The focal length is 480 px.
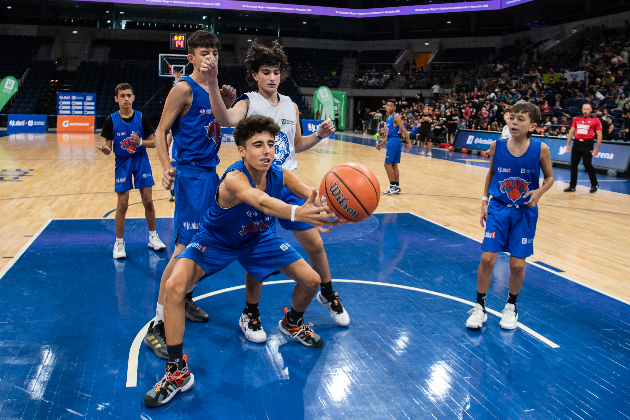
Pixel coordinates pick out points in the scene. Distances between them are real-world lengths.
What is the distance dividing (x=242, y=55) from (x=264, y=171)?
31.7 m

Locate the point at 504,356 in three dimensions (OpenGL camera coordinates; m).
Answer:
(1.23, -0.96, -3.16)

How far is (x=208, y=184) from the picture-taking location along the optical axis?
3.44 meters

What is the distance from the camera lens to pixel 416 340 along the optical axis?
3.35 metres

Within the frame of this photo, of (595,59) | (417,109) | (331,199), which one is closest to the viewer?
(331,199)

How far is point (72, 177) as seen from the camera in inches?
398

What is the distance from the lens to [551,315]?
151 inches

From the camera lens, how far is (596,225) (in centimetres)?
686

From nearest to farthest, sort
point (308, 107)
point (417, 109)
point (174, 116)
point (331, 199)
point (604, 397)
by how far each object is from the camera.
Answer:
1. point (331, 199)
2. point (604, 397)
3. point (174, 116)
4. point (417, 109)
5. point (308, 107)

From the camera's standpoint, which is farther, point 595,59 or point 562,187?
point 595,59

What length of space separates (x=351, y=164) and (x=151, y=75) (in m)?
28.4

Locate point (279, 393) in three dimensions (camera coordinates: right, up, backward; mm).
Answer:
(-197, -1017, -2676)

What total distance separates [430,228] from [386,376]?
382cm

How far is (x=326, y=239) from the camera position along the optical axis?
5.96 metres

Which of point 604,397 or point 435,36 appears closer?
point 604,397

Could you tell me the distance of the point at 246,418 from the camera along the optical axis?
8.07ft

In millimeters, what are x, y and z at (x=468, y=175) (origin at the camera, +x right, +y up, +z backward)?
(3665, 821, -11586)

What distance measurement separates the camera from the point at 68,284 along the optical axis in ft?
13.8

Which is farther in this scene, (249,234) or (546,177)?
(546,177)

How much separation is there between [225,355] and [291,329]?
0.48 m

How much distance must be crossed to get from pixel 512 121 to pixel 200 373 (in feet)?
9.09

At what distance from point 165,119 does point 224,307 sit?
60.5 inches

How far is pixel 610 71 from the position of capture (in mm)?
18000
